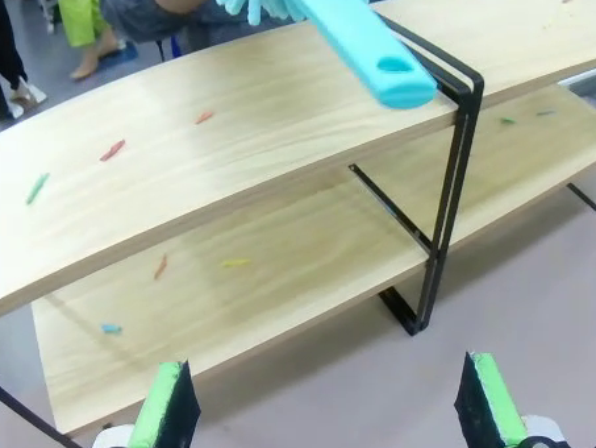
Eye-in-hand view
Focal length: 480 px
Tell me the distance from the camera to pixel (561, 392). A rough figure will do.
=> Approximately 0.51 metres
Guess how far pixel (17, 185) is from the lens. A rough figure will do.
=> Approximately 0.32 metres
Measure how far pixel (419, 340) and pixel (95, 219) are from each other. A rough figure will do.
=> Approximately 0.44 metres
Which is farther from the spot the photo was taken from, pixel (125, 330) or pixel (428, 204)?
=> Pixel (428, 204)
Is pixel (419, 340) in front of pixel (42, 99), as seen from the camera?
=> Yes
